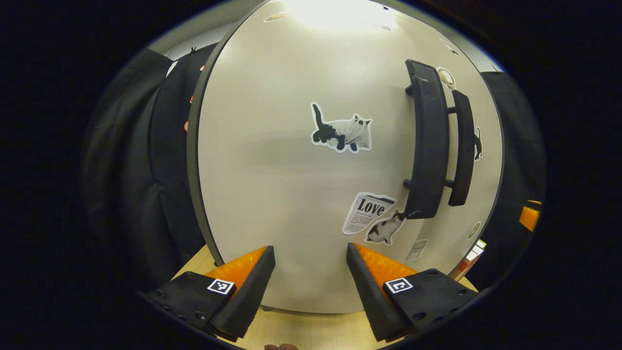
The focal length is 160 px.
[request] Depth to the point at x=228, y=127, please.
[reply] 12.2 cm
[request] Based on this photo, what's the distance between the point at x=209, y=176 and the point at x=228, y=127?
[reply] 5.9 cm
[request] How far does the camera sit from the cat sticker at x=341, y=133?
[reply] 11.9 cm
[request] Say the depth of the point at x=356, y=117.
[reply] 11.4 cm
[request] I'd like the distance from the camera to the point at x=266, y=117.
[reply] 11.9 cm
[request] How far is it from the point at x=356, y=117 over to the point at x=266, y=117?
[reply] 7.5 cm
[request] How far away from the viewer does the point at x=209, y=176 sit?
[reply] 13.4 cm
